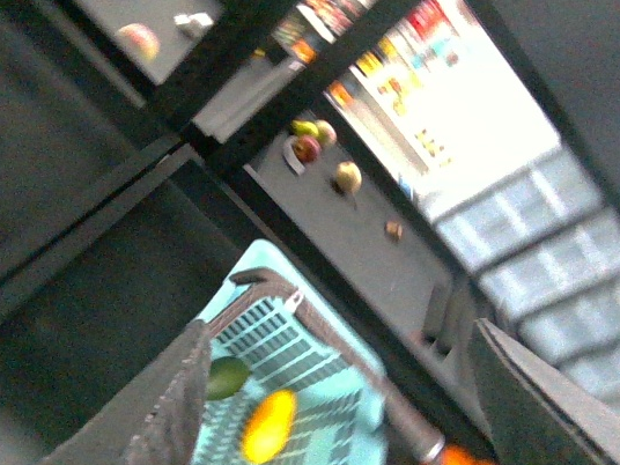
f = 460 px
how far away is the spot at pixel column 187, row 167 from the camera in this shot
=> The spot at pixel column 187, row 167 sits about 32.8 inches away.
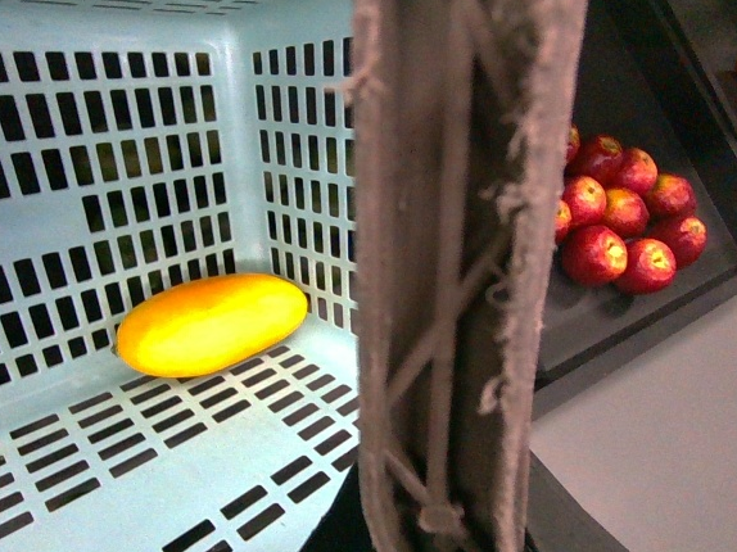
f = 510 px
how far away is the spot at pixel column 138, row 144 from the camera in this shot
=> The spot at pixel column 138, row 144 sits about 11.6 inches away.
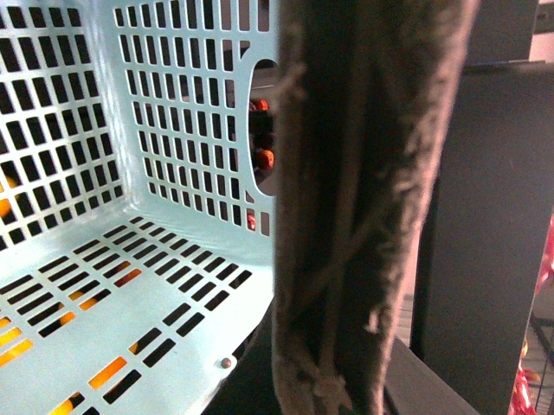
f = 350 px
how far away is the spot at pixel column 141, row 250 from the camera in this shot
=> The spot at pixel column 141, row 250 sits about 12.3 inches away.
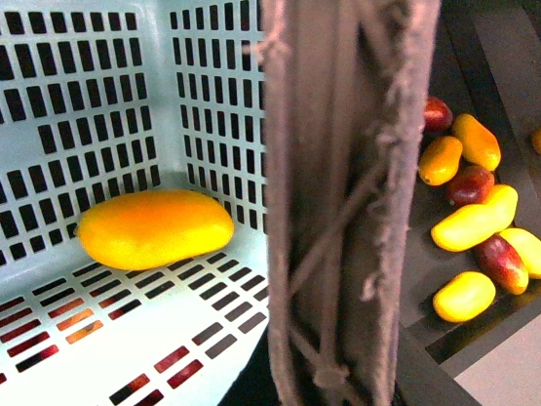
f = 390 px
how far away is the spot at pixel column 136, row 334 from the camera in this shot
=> The spot at pixel column 136, row 334 sits about 10.6 inches away.
